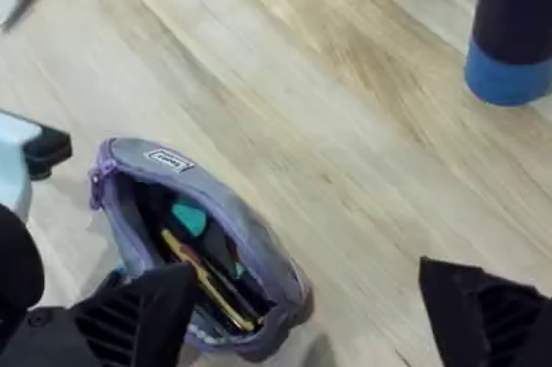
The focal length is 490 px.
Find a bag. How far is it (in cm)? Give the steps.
Location: (221, 255)
Opposite edges: (101, 144), (281, 343)
Apparent span = √((281 − 101)² + (343 − 144)²) = 268 px
Actual span ≈ 21.4 cm
Depth = focal length × actual span ÷ apparent span = 490 × 21.4 ÷ 268 = 39.1 cm
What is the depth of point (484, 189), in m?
0.409
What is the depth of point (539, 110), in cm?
42.2
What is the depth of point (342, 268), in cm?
41.1
